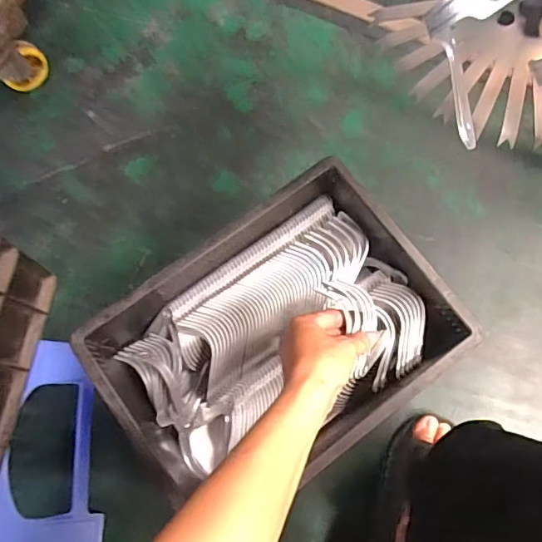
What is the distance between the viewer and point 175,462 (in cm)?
53.5

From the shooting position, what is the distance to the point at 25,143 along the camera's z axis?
81.1cm

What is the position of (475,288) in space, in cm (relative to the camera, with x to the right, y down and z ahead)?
(29.4, 2.6, 72.7)

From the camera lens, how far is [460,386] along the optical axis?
0.694 m

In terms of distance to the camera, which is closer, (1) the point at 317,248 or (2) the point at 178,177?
(1) the point at 317,248

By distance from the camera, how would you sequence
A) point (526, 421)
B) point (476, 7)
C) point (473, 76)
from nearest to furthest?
1. point (476, 7)
2. point (473, 76)
3. point (526, 421)

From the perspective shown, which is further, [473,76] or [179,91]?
[179,91]

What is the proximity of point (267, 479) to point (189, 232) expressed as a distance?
0.516m

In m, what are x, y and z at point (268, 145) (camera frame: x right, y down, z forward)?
(-0.005, -0.200, 0.805)

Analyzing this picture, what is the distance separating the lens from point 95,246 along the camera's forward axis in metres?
0.761

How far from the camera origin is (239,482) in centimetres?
30.8

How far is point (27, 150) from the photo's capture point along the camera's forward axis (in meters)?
0.809

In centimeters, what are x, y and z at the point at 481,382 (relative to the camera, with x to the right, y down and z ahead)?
(29.1, 15.5, 69.8)

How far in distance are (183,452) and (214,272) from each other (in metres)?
0.198

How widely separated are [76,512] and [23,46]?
2.213ft

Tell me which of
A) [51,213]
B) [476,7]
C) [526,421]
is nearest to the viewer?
[476,7]

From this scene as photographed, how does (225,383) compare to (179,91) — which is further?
(179,91)

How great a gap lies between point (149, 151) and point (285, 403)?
567mm

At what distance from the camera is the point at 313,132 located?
0.806 metres

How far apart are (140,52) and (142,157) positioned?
20.0cm

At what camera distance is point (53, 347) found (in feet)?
1.917

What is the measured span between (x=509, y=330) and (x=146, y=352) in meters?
0.502

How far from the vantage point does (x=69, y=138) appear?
0.806 m
